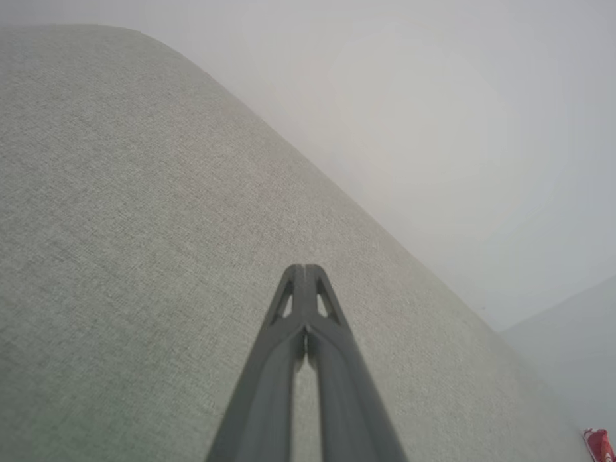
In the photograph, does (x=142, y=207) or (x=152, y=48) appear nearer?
(x=142, y=207)

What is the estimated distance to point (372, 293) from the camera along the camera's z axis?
0.30 metres

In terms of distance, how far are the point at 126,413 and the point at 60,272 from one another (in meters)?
0.07

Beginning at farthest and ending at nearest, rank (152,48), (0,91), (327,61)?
1. (327,61)
2. (152,48)
3. (0,91)

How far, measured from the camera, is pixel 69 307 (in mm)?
153

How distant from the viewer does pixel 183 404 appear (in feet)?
0.52

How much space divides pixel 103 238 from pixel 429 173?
1.923ft

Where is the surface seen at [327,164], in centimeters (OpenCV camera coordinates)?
(3.8, -13.3, 65.0)

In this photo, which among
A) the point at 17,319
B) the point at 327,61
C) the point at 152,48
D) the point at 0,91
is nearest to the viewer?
the point at 17,319

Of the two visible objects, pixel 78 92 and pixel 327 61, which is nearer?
pixel 78 92

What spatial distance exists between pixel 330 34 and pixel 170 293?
512mm

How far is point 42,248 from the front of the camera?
6.31 inches

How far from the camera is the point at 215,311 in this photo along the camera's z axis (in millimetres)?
197

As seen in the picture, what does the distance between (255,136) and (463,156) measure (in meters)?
0.42

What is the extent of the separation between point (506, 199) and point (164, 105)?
2.060 feet

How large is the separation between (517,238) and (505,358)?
385 millimetres

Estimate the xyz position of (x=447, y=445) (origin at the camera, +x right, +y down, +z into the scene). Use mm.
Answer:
(105, 161, 244)

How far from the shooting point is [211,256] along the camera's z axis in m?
0.22

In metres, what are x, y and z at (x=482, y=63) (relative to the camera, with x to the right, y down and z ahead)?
(0.282, -0.270, 0.511)

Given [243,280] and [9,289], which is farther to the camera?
[243,280]

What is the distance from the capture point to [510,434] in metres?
0.31

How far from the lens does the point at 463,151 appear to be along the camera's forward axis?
1.965 ft

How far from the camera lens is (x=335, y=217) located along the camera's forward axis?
35.7cm
